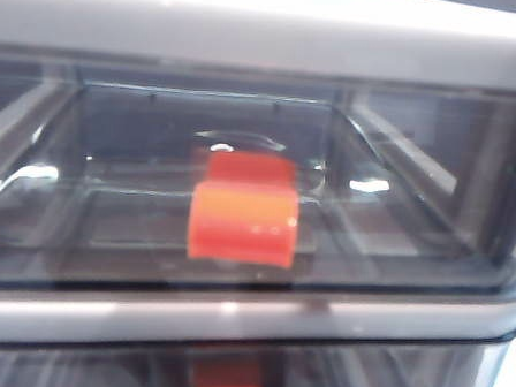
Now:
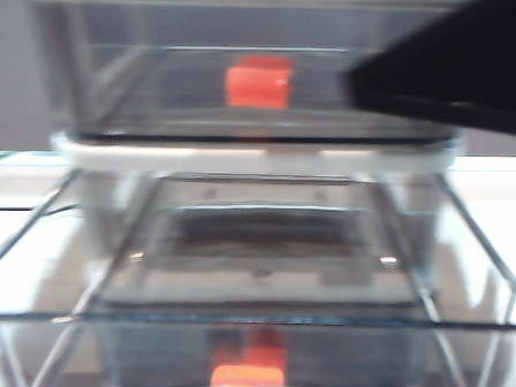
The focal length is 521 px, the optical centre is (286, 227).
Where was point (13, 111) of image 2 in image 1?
out of view
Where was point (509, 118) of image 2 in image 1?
moved
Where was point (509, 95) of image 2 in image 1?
moved
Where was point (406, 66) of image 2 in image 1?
moved
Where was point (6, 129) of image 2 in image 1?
out of view
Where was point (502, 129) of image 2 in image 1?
moved
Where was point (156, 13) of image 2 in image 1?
[82, 71]
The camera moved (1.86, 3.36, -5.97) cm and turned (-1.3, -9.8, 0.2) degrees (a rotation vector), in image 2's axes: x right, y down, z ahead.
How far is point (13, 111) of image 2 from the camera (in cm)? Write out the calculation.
In image 1: out of view, so can't triangulate
Depth by eye: about 62.9 cm
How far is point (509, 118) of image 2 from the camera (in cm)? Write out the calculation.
In image 1: it moved, so can't triangulate
Depth by eye: about 12.8 cm
